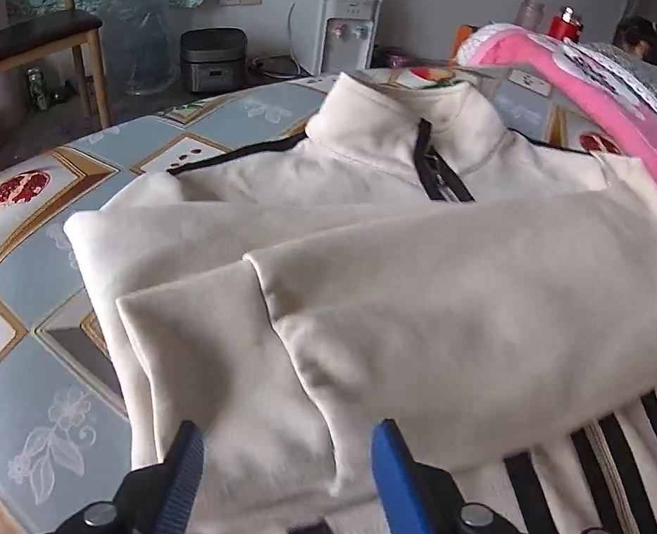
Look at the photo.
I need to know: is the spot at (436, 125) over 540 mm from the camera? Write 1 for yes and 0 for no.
0
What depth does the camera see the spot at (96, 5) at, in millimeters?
1196
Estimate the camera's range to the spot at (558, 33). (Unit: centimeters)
87
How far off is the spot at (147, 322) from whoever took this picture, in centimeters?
18
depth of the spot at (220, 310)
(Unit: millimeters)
195
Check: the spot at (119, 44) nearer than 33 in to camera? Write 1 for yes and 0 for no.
0
